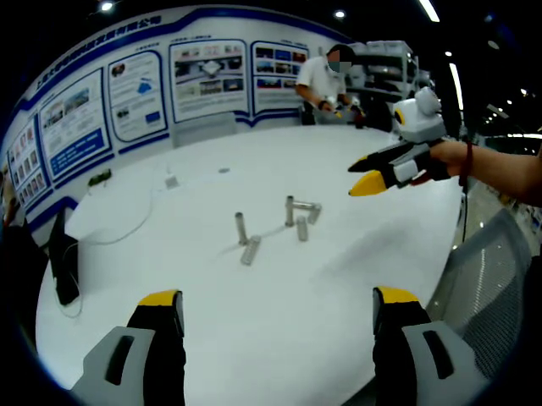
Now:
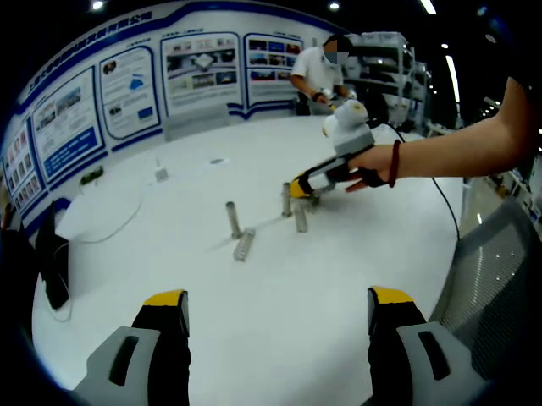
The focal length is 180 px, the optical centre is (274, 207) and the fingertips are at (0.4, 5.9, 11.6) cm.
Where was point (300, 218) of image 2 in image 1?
[302, 228]
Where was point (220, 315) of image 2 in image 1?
[226, 314]
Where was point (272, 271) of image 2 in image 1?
[275, 276]
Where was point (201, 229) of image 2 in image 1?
[210, 236]
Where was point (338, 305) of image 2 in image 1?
[338, 307]
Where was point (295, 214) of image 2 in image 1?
[297, 224]
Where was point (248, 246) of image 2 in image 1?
[254, 252]
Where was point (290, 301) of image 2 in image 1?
[291, 302]
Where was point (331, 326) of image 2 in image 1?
[332, 326]
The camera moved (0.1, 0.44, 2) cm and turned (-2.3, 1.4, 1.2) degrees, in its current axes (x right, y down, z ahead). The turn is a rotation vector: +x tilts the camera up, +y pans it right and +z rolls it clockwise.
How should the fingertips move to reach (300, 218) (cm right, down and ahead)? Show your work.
In image 1: (302, 228)
Lens distortion: small
Corrected for the turn = (302, 228) rotated by (2.3, -1.4, -1.2) degrees = (298, 220)
Shift in x = 298 − 300 = -2 px, too small to triangulate
Depth by eye ≈ 27.5 cm
Right of the camera = (x − centre x) × depth / focal length = (300 − 274) × 27.5 / 180 = 4.0 cm
Down from the camera = (y − centre y) × depth / focal length = (218 − 207) × 27.5 / 180 = 1.7 cm
Offset = (right, down, depth) − fingertips = (4.0, 1.7, 27.5) − (0.4, 5.9, 11.6) = (3.6, -4.2, 15.9) cm
Between the fingers? no
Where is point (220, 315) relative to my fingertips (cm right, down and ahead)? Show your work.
In image 1: (226, 314)
Lens distortion: too large to triangulate
Depth by eye ≈ 16.3 cm
Right of the camera ≈ -5.9 cm
Down from the camera ≈ 11.8 cm
Offset = (right, down, depth) − fingertips = (-5.9, 11.8, 16.3) − (0.4, 5.9, 11.6) = (-6.3, 5.9, 4.7) cm
Between the fingers? no
